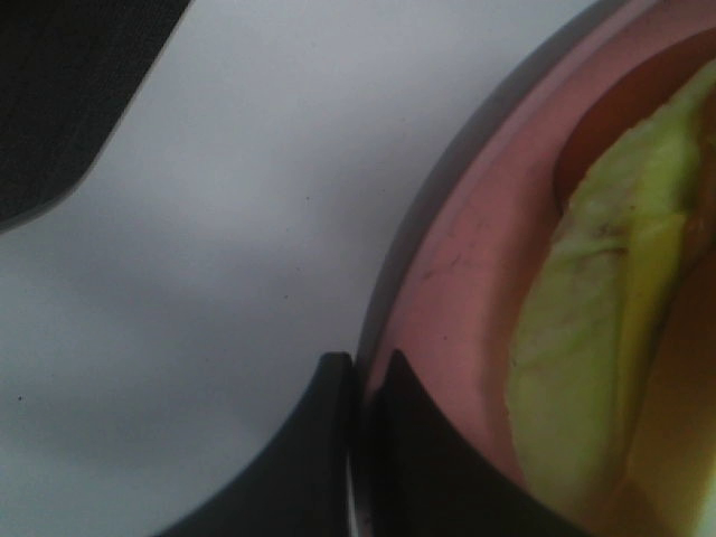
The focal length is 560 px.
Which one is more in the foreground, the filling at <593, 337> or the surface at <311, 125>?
filling at <593, 337>
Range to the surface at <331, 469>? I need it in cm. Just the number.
7.4
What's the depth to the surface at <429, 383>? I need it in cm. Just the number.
12.5
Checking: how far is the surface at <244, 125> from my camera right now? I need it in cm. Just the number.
20.7
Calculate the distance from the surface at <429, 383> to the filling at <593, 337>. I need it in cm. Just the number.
3.7
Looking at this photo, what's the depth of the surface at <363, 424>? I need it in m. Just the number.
0.100
